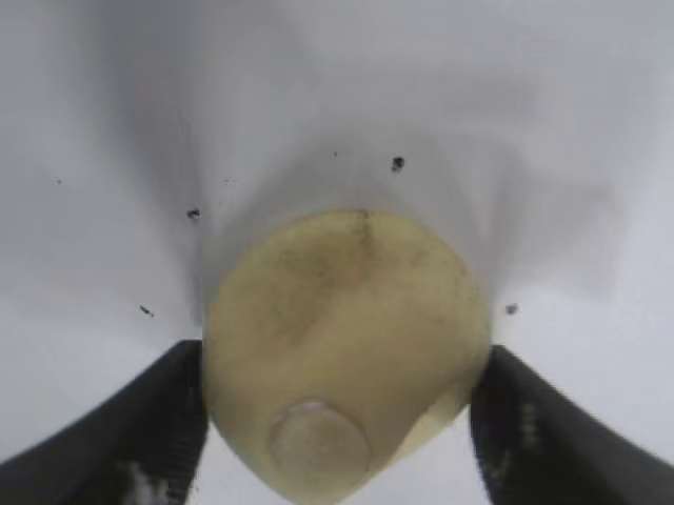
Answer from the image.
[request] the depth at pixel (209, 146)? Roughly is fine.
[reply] 12 centimetres, roughly.
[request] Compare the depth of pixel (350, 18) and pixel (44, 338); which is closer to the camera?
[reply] Pixel (350, 18) is in front.
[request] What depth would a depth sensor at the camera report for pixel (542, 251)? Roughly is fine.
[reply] The depth is 13 centimetres.
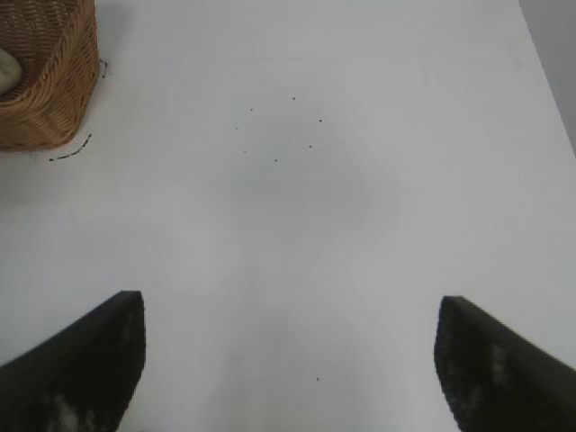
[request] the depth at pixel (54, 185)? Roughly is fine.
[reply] 46 centimetres, roughly.
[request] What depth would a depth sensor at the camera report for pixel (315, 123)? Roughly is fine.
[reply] The depth is 51 centimetres.
